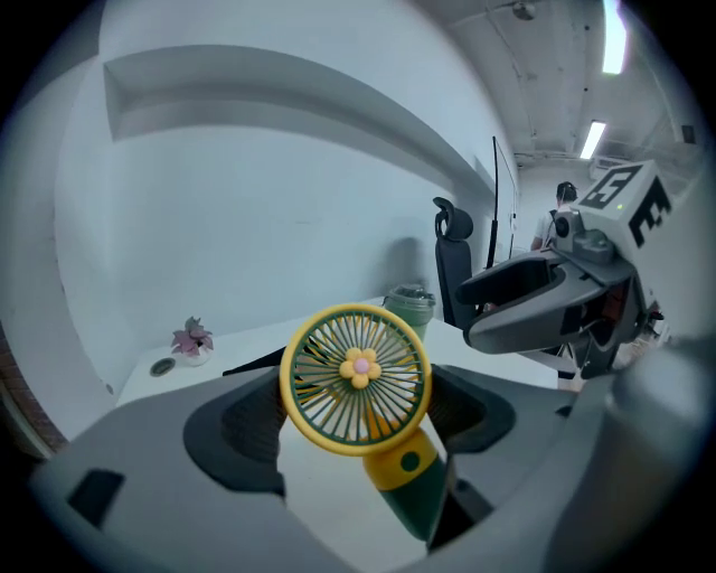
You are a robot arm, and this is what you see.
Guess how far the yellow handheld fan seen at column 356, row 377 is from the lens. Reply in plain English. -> Approximately 86 mm.
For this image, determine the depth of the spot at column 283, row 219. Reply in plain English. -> Maybe 454 mm.
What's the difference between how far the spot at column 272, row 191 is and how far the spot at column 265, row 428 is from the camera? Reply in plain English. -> Just about 345 mm.
